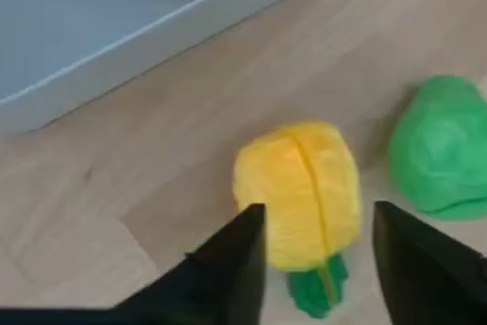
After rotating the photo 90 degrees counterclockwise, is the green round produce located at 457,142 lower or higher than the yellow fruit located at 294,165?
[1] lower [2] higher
[2]
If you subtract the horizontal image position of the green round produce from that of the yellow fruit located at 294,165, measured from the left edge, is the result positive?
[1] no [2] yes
[1]
